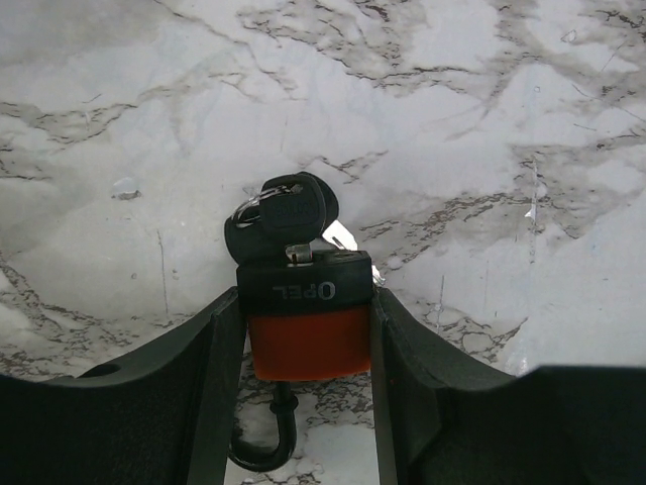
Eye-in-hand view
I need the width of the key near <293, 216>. 2.2 cm
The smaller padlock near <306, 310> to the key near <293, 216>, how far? 3.1 cm
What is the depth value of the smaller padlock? 12.9 cm
